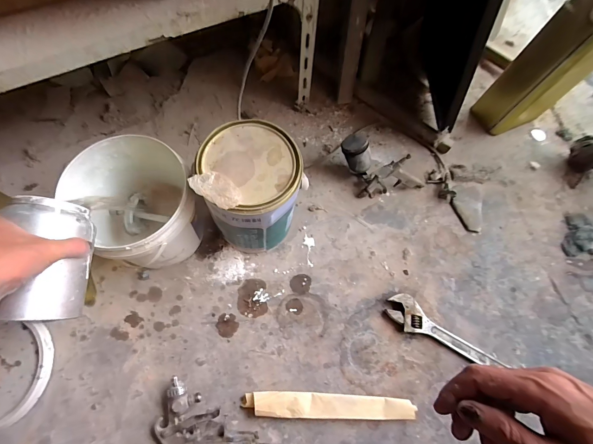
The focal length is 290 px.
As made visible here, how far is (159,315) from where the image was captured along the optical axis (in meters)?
0.55

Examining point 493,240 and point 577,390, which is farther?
point 493,240

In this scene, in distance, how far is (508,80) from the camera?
785 millimetres

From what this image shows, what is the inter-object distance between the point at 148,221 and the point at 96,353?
269 millimetres

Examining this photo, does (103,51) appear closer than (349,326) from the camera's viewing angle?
Yes

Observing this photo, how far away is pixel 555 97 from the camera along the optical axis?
32.26 inches

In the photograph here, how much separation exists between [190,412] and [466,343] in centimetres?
53.2

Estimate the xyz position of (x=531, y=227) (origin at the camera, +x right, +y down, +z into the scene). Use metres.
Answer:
(0.555, 0.016, 0.732)

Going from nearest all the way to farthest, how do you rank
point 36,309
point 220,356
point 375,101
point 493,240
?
point 36,309 → point 220,356 → point 493,240 → point 375,101

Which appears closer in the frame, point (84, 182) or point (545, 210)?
point (84, 182)

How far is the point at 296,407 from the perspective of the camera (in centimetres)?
50.5

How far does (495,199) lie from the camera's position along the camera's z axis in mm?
768

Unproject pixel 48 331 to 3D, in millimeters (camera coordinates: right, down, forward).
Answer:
(-466, 206, 517)

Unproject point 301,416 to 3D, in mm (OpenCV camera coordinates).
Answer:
(7, 342, 499)

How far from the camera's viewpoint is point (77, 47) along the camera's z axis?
0.44 m

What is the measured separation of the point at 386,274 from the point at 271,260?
0.809 feet

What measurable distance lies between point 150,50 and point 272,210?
655mm

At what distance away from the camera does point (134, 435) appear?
47.6 centimetres

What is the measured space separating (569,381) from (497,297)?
49.4cm

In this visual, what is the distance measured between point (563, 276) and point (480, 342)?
0.26m

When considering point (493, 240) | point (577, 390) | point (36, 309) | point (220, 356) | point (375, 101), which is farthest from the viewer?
point (375, 101)

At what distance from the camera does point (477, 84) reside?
949mm

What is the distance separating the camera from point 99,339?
0.53 metres
